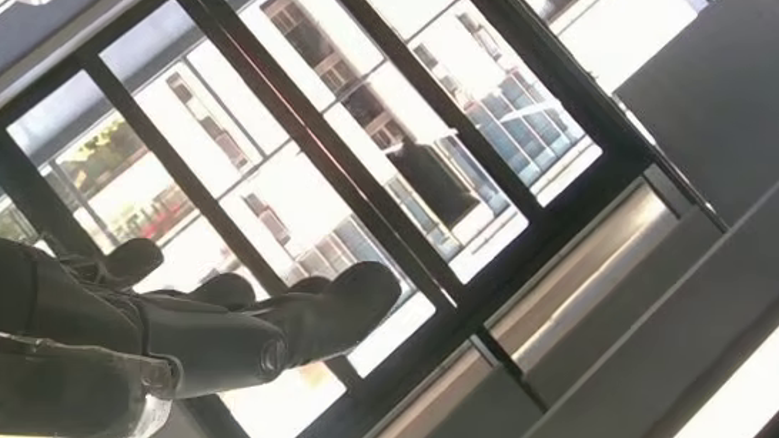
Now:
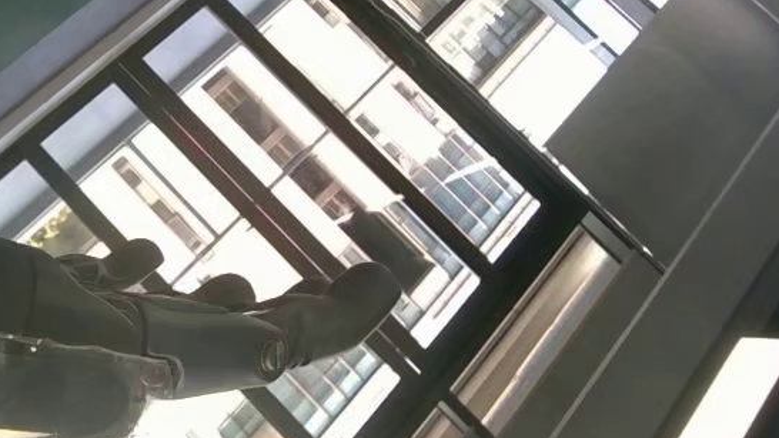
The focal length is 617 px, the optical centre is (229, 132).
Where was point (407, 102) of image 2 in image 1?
[470, 34]
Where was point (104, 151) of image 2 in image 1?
[159, 65]
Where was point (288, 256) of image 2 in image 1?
[335, 181]
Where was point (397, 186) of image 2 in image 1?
[451, 120]
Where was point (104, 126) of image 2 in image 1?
[161, 40]
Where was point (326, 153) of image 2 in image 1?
[381, 82]
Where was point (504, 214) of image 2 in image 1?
[558, 157]
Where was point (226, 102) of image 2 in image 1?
[282, 23]
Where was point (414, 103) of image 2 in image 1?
[478, 36]
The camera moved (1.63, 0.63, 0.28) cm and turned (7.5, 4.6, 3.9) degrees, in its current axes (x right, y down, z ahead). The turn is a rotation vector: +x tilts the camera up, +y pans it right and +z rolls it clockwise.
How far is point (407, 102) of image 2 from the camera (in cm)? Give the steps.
In image 1: (470, 34)
Lens distortion: small
Corrected for the turn = (470, 34) rotated by (-7.5, -4.6, -3.9) degrees = (408, 103)
Shift in x = 408 - 407 = 1 px, too small to triangulate
Depth: about 307.1 cm
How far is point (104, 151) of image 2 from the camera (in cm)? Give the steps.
In image 1: (159, 65)
Lens distortion: small
Corrected for the turn = (159, 65) rotated by (-7.5, -4.6, -3.9) degrees = (107, 152)
Shift in x = 107 - 104 = 3 px, too small to triangulate
Depth: about 291.7 cm
